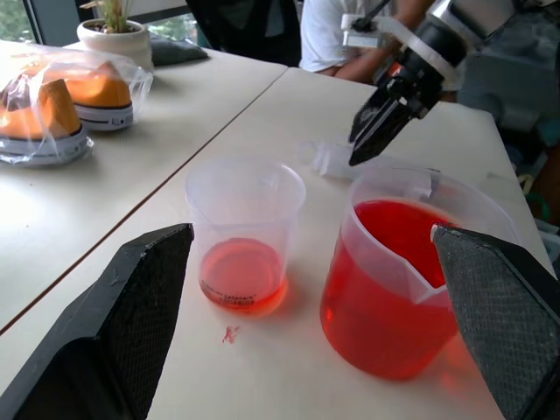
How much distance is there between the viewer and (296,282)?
0.872ft

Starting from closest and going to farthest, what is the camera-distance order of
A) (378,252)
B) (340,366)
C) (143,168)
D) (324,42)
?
1. (378,252)
2. (340,366)
3. (143,168)
4. (324,42)

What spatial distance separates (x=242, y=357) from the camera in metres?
0.211

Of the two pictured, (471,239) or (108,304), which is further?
(471,239)

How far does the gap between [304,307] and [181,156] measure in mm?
232

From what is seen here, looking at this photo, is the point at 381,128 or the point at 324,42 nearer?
the point at 381,128

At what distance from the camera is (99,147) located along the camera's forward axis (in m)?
0.383

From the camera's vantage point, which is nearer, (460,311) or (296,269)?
(460,311)

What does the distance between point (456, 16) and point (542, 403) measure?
30.5 cm

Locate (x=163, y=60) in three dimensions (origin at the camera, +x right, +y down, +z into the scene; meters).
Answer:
(-0.207, -0.267, 0.605)

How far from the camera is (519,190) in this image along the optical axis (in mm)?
417

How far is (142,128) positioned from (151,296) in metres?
0.404

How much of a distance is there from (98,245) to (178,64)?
1.513 feet

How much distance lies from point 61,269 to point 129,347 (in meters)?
0.229

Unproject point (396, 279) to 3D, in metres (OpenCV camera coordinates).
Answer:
(0.056, 0.033, 0.166)

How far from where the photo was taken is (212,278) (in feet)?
0.756

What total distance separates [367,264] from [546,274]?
107 mm

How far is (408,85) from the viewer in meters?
0.301

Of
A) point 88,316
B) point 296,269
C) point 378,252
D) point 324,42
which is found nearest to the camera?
point 88,316

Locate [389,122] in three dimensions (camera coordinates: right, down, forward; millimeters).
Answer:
(99, -81, 310)

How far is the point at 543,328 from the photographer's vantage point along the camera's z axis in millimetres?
60

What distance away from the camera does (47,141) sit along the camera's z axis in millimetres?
325

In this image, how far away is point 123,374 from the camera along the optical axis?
61 mm
